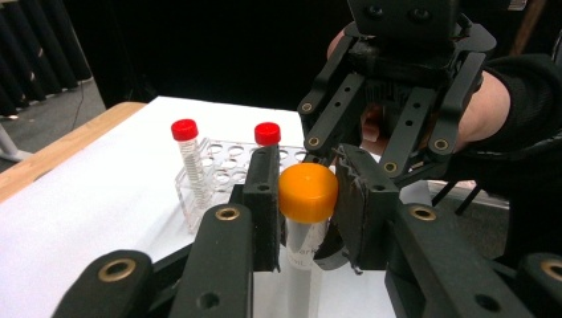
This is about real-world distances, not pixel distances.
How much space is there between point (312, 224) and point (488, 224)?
4.200ft

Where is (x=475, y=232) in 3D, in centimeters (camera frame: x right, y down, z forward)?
(72.3, 27.2, 106.3)

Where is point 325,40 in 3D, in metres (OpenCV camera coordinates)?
(0.143, -0.385, 0.927)

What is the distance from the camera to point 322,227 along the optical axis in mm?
105

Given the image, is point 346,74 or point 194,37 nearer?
point 346,74

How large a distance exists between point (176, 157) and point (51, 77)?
7.302ft

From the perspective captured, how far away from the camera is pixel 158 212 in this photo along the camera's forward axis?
13.07 inches

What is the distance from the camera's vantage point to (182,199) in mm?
275

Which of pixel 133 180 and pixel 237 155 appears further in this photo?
pixel 133 180

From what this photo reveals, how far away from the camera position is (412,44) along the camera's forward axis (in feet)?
0.466

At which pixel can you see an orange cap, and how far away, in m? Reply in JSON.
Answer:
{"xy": [308, 192], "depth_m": 0.087}

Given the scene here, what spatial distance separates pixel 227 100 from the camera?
4.081 feet

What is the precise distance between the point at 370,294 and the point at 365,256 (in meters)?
0.204

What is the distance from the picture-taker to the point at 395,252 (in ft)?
0.231

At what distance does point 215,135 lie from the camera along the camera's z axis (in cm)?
46.4

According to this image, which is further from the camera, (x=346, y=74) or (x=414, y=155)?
(x=346, y=74)

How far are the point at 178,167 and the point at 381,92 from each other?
31.8 cm

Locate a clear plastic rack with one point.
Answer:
(219,164)

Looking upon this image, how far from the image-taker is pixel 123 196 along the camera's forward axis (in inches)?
13.89
